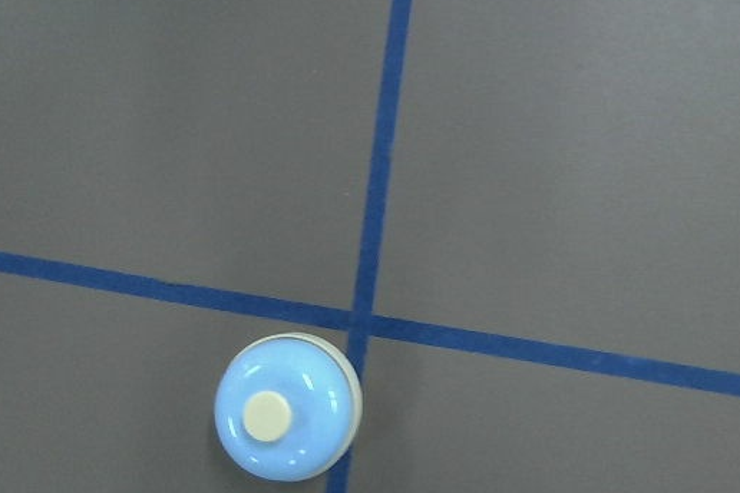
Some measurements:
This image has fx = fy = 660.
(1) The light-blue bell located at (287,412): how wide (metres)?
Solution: Around 0.062 m, I'd say.
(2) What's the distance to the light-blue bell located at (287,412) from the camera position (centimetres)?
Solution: Somewhere near 26.6 cm.
